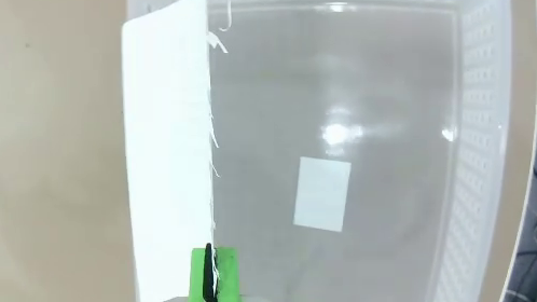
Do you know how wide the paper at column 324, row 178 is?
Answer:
35 mm
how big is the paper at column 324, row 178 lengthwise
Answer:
49 mm
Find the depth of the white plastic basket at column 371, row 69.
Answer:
244 mm
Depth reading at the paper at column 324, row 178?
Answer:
268 mm
